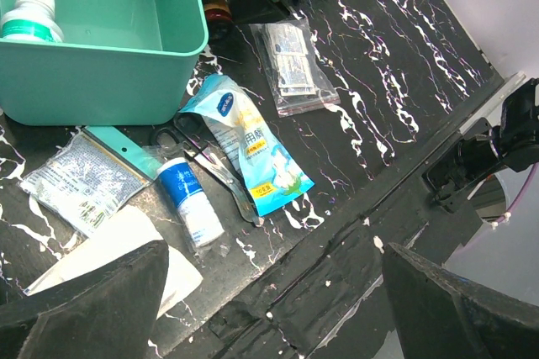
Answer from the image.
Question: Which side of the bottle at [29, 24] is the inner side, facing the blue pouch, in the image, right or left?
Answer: Right.

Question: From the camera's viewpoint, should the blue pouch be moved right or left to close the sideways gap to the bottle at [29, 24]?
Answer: Left.

